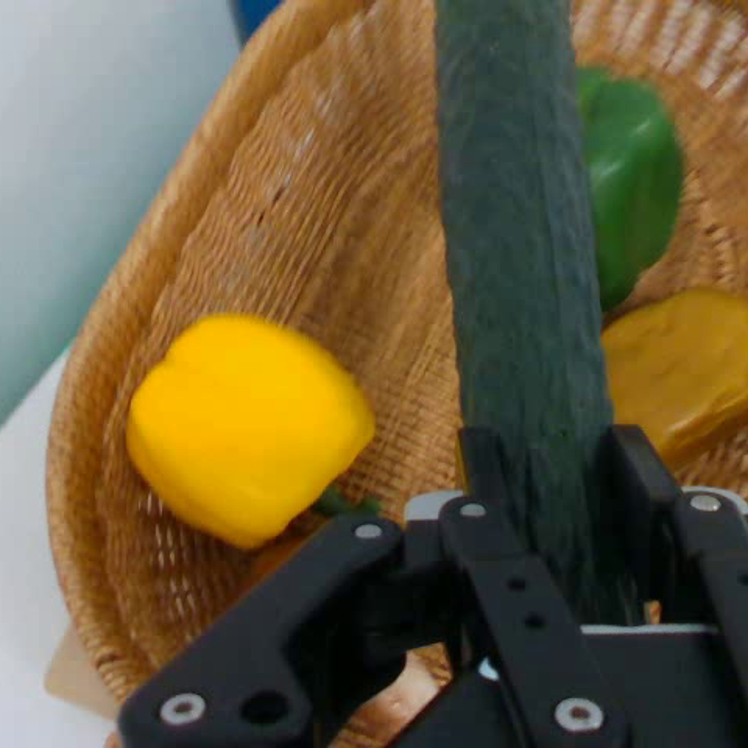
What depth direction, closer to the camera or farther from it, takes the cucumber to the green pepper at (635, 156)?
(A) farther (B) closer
A
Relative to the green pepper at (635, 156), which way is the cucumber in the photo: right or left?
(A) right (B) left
B
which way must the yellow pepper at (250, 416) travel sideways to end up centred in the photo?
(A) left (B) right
B
